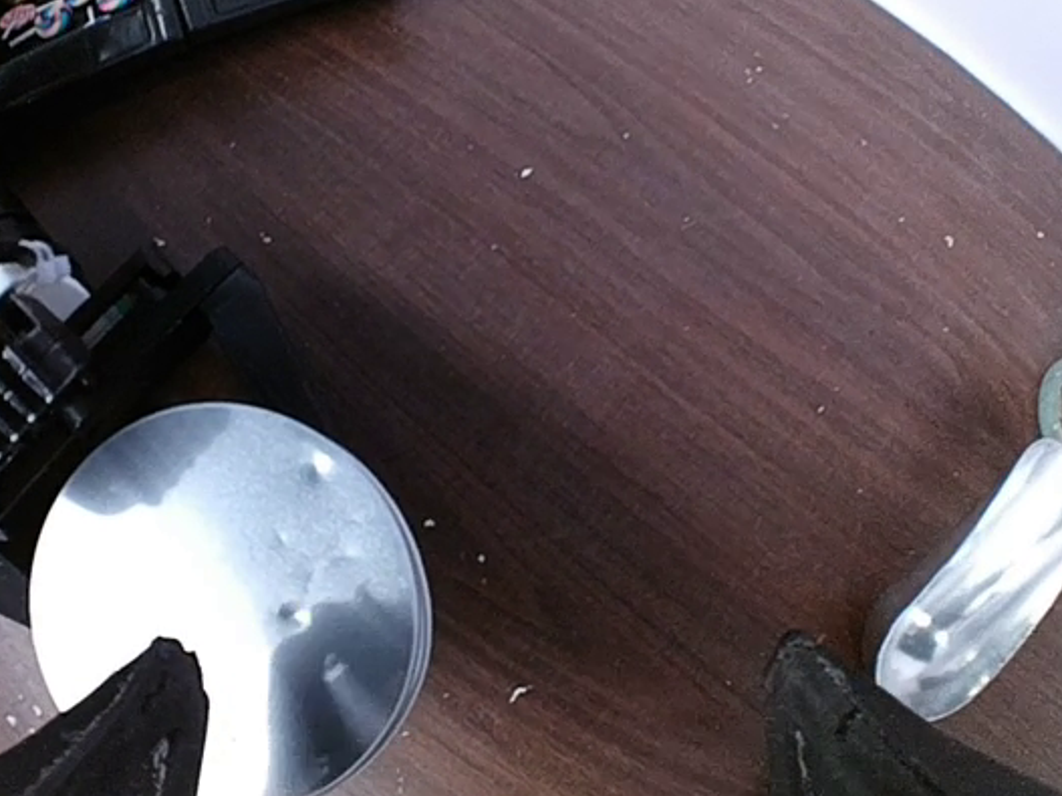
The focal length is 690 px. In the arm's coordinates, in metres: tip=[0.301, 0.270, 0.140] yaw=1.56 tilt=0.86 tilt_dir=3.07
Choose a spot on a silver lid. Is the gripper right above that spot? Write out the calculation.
Silver lid: at (216, 528)
Going straight down, the gripper lands at: (458, 651)
Error right in the image ≈ -0.050 m
Error up in the image ≈ 0.026 m
Image right, in the arm's axes = (cos(yaw), sin(yaw)) = (cos(1.56), sin(1.56)) = (0.011, 1.000)
Image up, in the arm's axes = (-sin(yaw), cos(yaw)) = (-1.000, 0.011)
Move = error right × image right + error up × image up = -0.050 × (0.011, 1.000) + 0.026 × (-1.000, 0.011) = (-0.027, -0.050) m
New position = tip + move = (0.301, 0.270) + (-0.027, -0.050) = (0.274, 0.220) m
Distance to move = √((-0.027)² + (-0.050)²) = 0.057 m
Lined up (within 0.02 m)? 0.057 ≥ 0.02, so no
